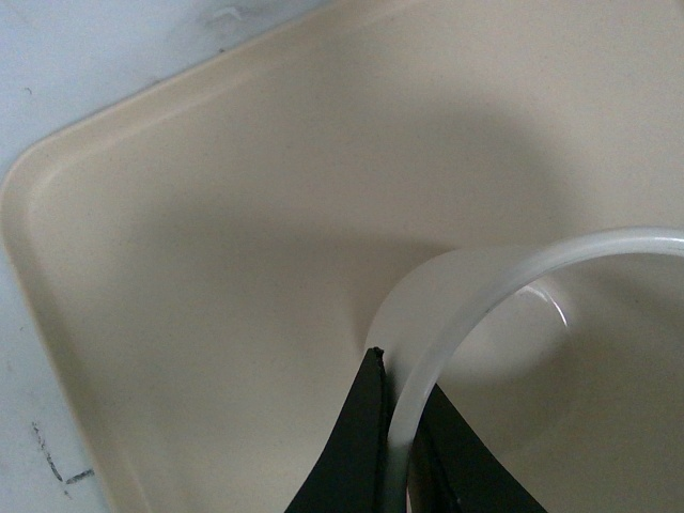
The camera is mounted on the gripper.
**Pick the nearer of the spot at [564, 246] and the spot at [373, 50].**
The spot at [564, 246].

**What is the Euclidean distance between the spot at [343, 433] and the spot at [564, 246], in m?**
About 0.048 m.

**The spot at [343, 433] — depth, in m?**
About 0.071 m.

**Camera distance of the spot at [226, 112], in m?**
About 0.177 m.

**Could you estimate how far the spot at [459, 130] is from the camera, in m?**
About 0.175 m.

